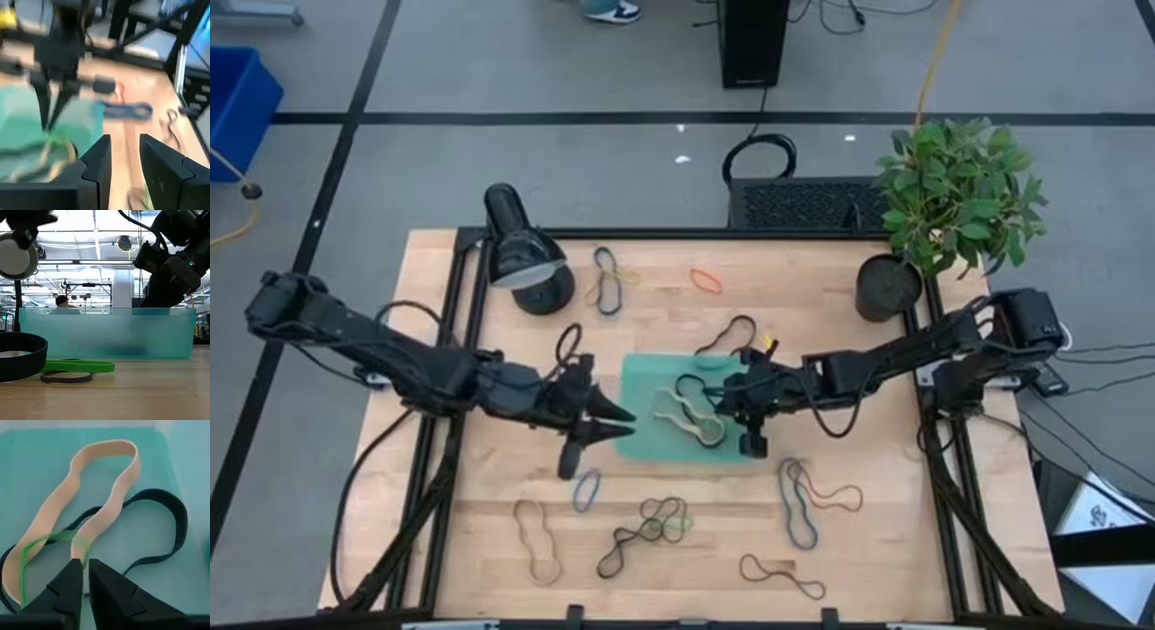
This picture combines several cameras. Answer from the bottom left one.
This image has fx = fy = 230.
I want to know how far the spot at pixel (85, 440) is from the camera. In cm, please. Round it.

From where the picture was taken, the spot at pixel (85, 440) is about 22 centimeters away.

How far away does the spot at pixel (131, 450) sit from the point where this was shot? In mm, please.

From the viewpoint of this photo, the spot at pixel (131, 450) is 192 millimeters away.

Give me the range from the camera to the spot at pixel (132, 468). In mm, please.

In this image, the depth of the spot at pixel (132, 468) is roughly 180 millimeters.

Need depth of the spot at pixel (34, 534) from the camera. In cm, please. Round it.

Measured from the camera, the spot at pixel (34, 534) is 16 centimeters away.

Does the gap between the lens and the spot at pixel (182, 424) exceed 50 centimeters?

no

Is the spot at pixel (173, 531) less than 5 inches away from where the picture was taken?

no

